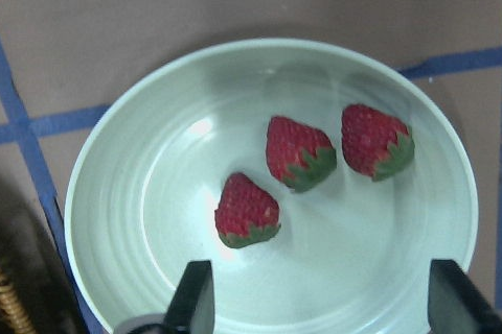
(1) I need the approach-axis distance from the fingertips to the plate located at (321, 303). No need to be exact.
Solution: 4 in
